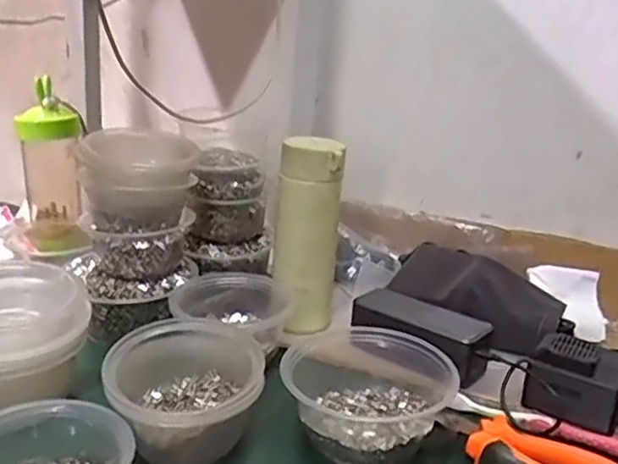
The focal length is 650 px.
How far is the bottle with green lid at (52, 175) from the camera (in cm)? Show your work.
Opposite edges: (44, 74), (58, 252)
Physical size ≈ 22.4 cm
Size in pixels = √((58 - 44)² + (252 - 74)²) = 179 px
Depth = focal length · physical size / size in pixels = 650 · 22.4 / 179 = 81.3 cm
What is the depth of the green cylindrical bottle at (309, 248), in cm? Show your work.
Opposite edges: (314, 136), (298, 335)
Physical size ≈ 20.3 cm
Size in pixels = √((314 - 298)² + (335 - 136)²) = 200 px
Depth = focal length · physical size / size in pixels = 650 · 20.3 / 200 = 66.0 cm
